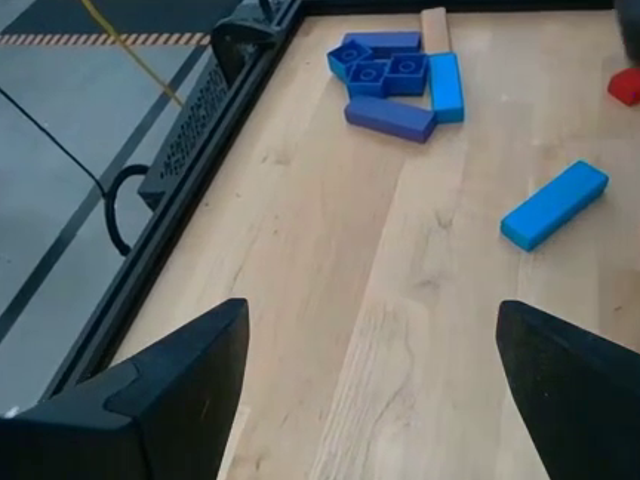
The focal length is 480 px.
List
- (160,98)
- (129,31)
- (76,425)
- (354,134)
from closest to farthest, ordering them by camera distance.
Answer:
1. (76,425)
2. (354,134)
3. (160,98)
4. (129,31)

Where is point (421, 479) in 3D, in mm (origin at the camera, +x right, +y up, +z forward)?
(53, -125, 247)

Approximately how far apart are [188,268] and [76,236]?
1.486 meters

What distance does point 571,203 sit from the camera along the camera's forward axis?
1.005 feet

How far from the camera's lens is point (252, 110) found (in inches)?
18.11

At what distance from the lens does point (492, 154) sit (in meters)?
0.365

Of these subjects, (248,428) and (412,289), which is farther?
(412,289)

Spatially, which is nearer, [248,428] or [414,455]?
[414,455]

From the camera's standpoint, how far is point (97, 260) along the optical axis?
61.88 inches

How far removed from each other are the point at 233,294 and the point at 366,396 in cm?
12.1

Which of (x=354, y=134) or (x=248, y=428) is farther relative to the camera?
(x=354, y=134)

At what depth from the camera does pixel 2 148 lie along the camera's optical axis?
207.2 centimetres

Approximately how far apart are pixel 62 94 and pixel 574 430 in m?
2.545

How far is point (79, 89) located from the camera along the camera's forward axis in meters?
2.192

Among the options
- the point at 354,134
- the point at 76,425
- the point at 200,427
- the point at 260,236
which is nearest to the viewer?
the point at 76,425

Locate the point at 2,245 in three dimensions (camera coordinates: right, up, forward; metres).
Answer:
(-1.127, -0.019, 1.716)

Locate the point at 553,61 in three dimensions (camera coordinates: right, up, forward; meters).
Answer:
(0.202, 0.155, 0.410)

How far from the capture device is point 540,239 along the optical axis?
305 mm

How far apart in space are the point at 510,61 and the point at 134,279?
363mm

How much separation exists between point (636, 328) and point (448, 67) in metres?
0.257

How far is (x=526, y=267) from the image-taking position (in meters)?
0.304

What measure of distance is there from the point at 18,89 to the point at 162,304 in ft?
8.171

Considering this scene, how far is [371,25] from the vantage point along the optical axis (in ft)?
1.639
